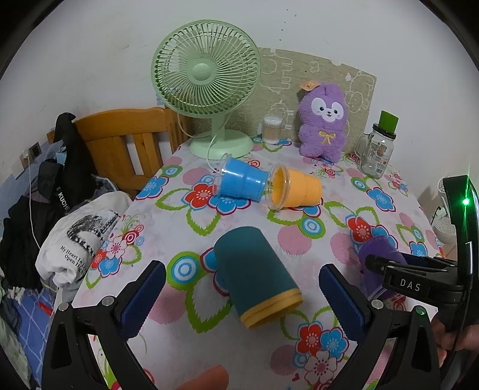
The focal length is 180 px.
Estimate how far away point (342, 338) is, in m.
0.154
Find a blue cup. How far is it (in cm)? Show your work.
Pixel: (236, 179)
Opposite edges: (215, 173), (266, 181)
Span in pixels = sqrt((266 - 215)^2 + (181 - 173)^2) = 52 px
Physical span ≈ 8.2 cm
Depth = focal length * physical span / span in pixels = 180 * 8.2 / 52 = 28.4 cm
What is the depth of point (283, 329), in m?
0.171
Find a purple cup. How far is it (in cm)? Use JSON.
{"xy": [378, 245], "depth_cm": 18.4}
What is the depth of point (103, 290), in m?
0.184
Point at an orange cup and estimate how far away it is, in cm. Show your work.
Pixel: (290, 187)
Opposite edges: (292, 207), (296, 170)
Span in pixels = sqrt((296 - 292)^2 + (207 - 170)^2) = 37 px
Physical span ≈ 5.8 cm
Depth = focal length * physical span / span in pixels = 180 * 5.8 / 37 = 28.2 cm
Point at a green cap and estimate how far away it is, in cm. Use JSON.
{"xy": [388, 122], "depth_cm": 30.9}
